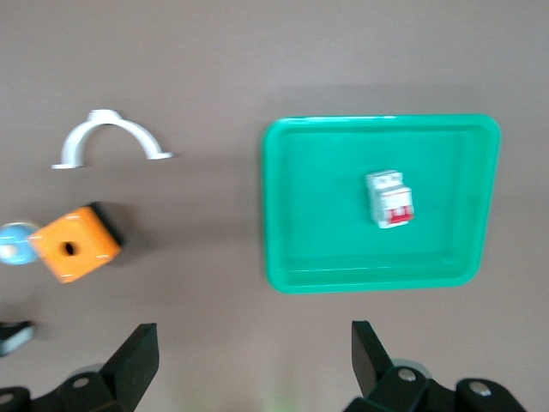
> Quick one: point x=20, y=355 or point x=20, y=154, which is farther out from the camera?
Point x=20, y=355
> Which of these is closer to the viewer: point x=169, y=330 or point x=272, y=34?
Point x=272, y=34
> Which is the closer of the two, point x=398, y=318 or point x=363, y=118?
Point x=363, y=118
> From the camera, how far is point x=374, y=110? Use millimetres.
~469 mm
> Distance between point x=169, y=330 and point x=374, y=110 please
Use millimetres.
~473 mm
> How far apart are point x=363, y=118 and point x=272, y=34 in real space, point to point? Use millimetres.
~163 mm
